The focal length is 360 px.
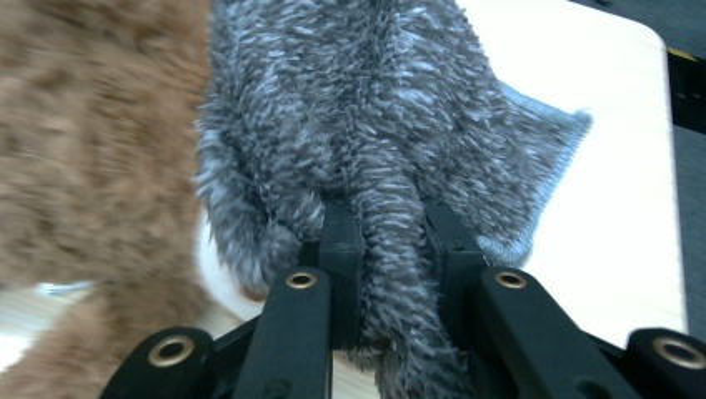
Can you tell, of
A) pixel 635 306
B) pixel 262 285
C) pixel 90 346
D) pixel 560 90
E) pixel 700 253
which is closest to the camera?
pixel 262 285

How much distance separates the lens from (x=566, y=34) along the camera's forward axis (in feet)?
1.057

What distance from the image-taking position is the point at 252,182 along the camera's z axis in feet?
0.342

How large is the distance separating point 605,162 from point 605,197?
30mm

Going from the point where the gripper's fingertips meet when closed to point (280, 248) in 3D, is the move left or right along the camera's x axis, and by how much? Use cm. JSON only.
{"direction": "left", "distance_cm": 2.8}

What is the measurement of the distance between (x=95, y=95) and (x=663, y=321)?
31.8 centimetres

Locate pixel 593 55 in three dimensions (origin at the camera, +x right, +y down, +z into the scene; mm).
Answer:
(211, -126, 314)

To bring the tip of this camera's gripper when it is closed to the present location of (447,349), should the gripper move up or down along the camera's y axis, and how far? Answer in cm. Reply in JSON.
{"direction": "down", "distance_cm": 2.5}

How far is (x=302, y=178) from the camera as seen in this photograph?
9.8 cm

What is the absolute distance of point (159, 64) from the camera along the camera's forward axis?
134 millimetres

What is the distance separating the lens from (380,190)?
90mm

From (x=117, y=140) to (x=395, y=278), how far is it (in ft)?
0.372

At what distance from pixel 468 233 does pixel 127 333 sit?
163 mm

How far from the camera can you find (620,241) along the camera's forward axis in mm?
241

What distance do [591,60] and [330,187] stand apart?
12.75 inches

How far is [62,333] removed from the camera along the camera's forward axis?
15.9cm

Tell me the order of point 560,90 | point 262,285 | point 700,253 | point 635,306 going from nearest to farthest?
1. point 262,285
2. point 635,306
3. point 560,90
4. point 700,253

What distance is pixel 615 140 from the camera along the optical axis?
277mm

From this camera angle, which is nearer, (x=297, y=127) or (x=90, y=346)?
(x=297, y=127)

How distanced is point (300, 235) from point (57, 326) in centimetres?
14.2

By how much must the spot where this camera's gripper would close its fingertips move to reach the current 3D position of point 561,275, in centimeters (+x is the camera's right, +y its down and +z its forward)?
(12.4, 4.2, 11.6)

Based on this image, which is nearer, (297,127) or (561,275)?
(297,127)

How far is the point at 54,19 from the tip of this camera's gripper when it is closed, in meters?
0.124

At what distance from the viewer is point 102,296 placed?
0.547 feet

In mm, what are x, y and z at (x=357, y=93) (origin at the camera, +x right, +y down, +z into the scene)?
(1, -29, 100)

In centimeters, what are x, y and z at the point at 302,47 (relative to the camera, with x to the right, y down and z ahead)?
(-1.4, -4.2, 10.1)

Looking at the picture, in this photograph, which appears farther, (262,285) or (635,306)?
(635,306)
